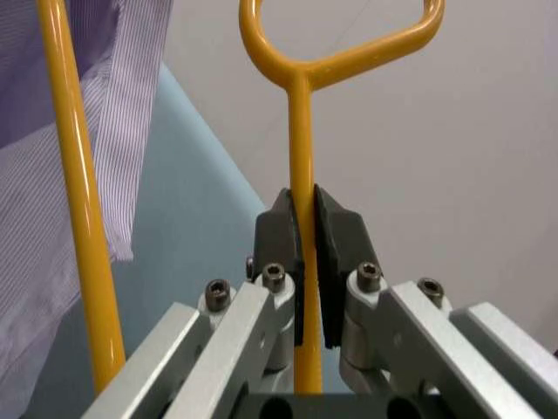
From this vantage point, how far off is the spot at (523, 120)? I need it in inches. Tell me briefly.
The camera is separated from the spot at (523, 120) by 26.0 inches.
The spot at (385, 161) from the spot at (465, 293), distance? I need it in inches. Tell me briefly.
The Euclidean distance from the spot at (385, 161) to the spot at (465, 293) measures 11.6 inches.
Depth of the spot at (385, 161) from the viewer? I need it in inches. Tell me briefly.
Along the camera's viewing axis, the spot at (385, 161) is 27.7 inches out.
How far off is the spot at (495, 247) from whoever took this picture? I need it in inches. Tell me briefly.
The depth of the spot at (495, 247) is 25.5 inches.
